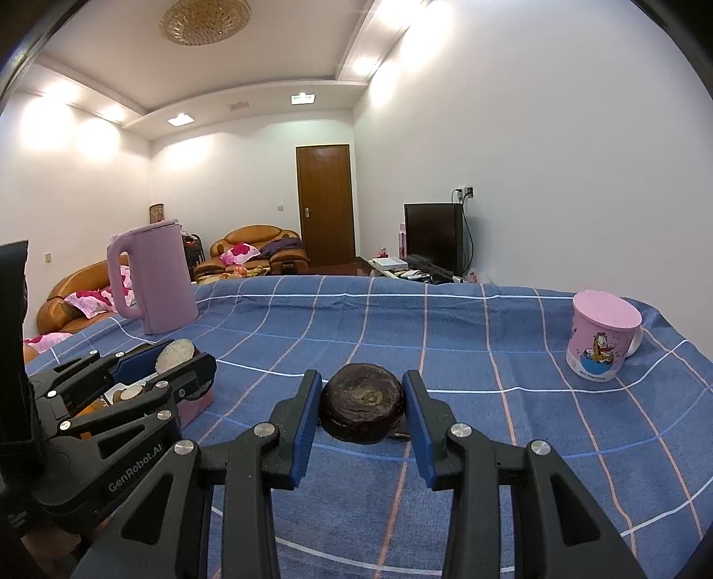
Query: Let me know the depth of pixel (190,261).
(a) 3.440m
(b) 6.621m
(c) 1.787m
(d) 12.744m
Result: a
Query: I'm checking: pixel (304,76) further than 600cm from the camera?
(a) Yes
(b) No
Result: b
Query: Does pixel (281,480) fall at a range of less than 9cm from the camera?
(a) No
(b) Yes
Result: b
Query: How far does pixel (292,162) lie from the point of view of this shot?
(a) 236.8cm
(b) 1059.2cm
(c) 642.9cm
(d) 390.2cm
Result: d
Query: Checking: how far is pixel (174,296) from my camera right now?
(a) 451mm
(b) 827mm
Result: a
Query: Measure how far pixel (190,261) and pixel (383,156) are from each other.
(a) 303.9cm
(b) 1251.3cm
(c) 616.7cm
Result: a
